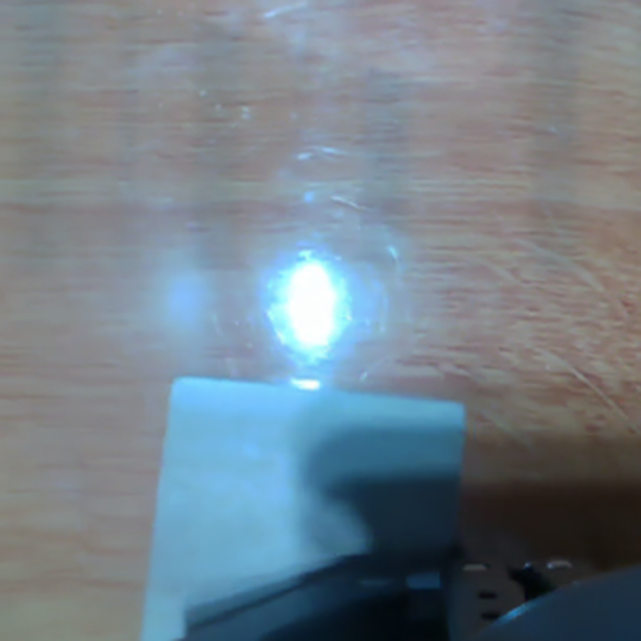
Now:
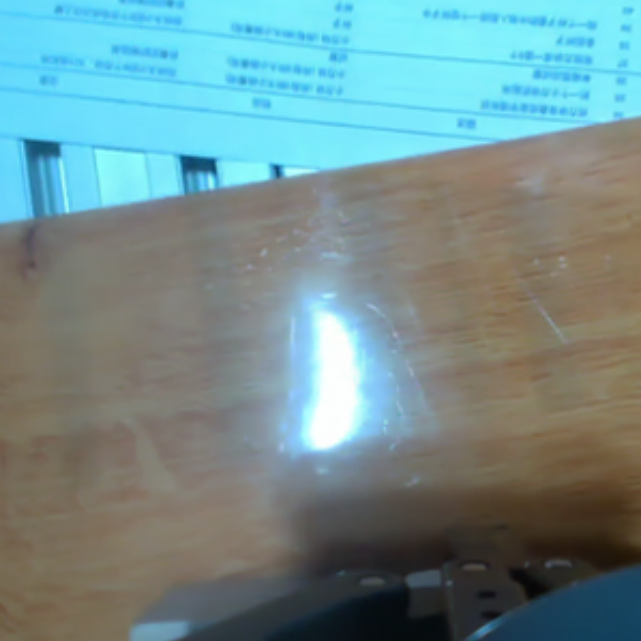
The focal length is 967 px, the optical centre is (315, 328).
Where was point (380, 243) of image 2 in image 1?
[55, 56]
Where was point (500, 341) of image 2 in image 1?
[161, 185]
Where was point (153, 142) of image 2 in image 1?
out of view
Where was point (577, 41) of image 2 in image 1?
out of view
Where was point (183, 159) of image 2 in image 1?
out of view
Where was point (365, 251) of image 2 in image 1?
[37, 63]
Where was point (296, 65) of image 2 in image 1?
out of view
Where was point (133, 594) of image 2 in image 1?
out of view
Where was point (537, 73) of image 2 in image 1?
out of view
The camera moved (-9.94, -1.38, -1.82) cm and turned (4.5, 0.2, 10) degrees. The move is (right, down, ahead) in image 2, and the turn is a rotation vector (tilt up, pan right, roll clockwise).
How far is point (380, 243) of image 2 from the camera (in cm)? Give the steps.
In image 1: (55, 56)
Lens distortion: small
Without the rotation = (55, 56) rotated by (-4.5, -0.2, -10) degrees = (20, 184)
Disparity in x = 20 − 380 = -360 px
Pixels from centre = 20 − 315 = -295 px
Depth = (focal length × move right − pixels from centre × move ahead) / disparity = (967 × (-9.94) − (-295) × (-1.82)) / (-360) = (-9611.98 − 536.9) / (-360) = -10148.88 / (-360) = 28.2 cm
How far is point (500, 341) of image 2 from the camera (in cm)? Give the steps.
In image 1: (161, 185)
Lens distortion: small
Without the rotation = (161, 185) rotated by (-4.5, -0.2, -10) degrees = (143, 290)
Disparity in x = 143 − 500 = -357 px
Pixels from centre = 143 − 315 = -172 px
Depth = (focal length × move right − pixels from centre × move ahead) / disparity = (967 × (-9.94) − (-172) × (-1.82)) / (-357) = (-9611.98 − 313.04) / (-357) = -9925.02 / (-357) = 27.8 cm
